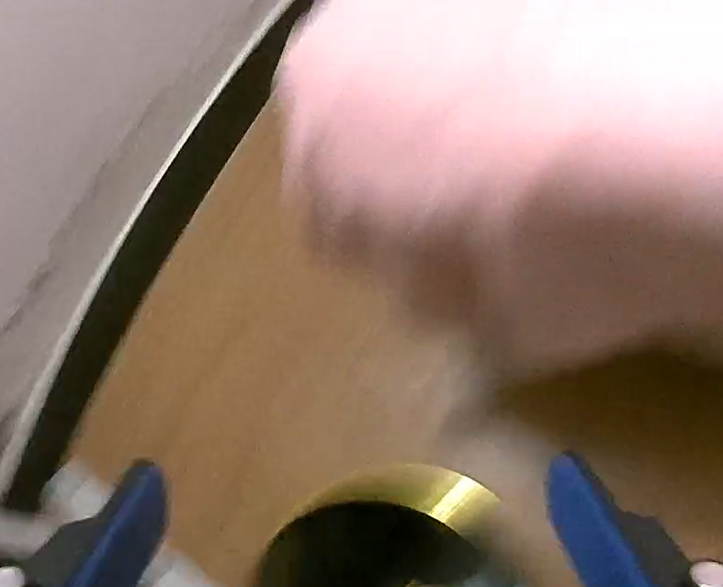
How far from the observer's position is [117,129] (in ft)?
3.34

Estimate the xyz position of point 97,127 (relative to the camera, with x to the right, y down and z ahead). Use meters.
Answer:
(-0.505, -0.328, 0.976)

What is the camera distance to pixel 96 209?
3.384 feet

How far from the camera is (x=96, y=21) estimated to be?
894 mm

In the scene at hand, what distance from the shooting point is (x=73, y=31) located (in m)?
0.86

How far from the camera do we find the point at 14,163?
85.2 cm

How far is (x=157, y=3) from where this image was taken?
0.99 metres

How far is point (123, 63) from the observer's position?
3.210 feet

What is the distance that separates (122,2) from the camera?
0.92 m

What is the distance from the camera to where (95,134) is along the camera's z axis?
97.7cm
